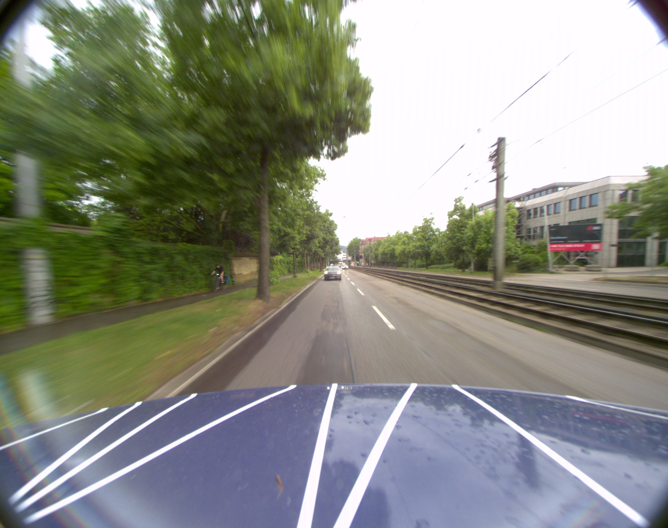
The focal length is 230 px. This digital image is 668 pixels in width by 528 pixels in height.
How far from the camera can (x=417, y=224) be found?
6066 centimetres

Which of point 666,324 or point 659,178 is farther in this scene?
point 659,178

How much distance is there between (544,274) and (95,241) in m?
36.6

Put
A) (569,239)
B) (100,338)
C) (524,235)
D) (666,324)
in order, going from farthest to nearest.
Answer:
(524,235), (569,239), (666,324), (100,338)

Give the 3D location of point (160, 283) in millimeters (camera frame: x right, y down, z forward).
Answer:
(-7466, 712, 10027)

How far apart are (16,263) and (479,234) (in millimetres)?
36795

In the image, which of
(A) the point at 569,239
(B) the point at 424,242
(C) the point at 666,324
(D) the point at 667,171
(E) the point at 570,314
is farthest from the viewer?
(B) the point at 424,242

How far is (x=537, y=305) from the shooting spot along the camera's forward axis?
7.95 metres

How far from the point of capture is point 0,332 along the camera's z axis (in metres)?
5.25

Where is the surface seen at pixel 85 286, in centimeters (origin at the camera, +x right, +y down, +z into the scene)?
(-748, 59, 702)

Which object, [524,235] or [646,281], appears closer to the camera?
[646,281]

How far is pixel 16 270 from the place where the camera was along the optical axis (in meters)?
5.65

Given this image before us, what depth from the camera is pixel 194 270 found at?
12.2 m

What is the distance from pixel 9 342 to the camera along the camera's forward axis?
503 cm

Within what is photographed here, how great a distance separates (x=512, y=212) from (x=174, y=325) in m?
37.0

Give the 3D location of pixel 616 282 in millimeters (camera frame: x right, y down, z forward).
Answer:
(21379, 1208, 17818)

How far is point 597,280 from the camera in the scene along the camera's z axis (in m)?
19.3

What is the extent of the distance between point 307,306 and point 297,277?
1613cm

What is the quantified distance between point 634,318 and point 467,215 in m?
33.6

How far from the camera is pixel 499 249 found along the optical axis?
437 inches

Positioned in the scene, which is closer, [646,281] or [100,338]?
[100,338]

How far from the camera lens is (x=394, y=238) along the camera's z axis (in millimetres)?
76782

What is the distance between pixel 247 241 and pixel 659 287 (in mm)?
32323
